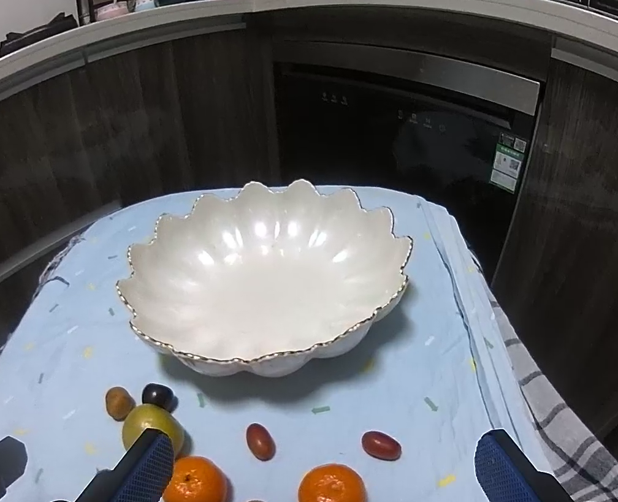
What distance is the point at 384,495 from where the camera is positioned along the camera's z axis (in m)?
0.215

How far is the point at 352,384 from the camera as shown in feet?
0.987

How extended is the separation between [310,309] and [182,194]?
36.6 centimetres

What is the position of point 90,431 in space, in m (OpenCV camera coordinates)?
(-0.196, 0.148, 0.263)

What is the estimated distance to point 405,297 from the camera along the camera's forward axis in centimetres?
38.3

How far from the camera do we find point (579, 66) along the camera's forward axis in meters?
0.338

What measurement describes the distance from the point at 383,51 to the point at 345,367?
20.33 inches

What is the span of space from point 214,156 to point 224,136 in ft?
0.169

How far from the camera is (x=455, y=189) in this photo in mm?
581

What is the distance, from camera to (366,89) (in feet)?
2.084

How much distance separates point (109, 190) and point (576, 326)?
2.976 feet

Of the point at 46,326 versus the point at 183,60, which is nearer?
the point at 46,326

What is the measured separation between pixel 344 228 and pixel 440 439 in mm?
256

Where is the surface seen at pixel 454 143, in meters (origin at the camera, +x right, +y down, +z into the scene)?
(0.223, -0.176, 0.546)

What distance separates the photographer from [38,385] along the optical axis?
0.301 meters

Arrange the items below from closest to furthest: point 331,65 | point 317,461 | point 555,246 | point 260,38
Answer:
point 317,461 < point 555,246 < point 331,65 < point 260,38

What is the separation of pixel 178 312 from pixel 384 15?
1.795 feet

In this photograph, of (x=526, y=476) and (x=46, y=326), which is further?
(x=46, y=326)

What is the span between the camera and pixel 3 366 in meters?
0.315

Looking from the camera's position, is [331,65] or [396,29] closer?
[396,29]

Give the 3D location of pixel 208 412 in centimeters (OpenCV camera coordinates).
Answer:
(-8.4, 13.0, 28.3)

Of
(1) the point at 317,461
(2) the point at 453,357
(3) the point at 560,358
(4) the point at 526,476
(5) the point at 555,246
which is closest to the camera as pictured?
(4) the point at 526,476

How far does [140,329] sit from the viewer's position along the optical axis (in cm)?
27.7
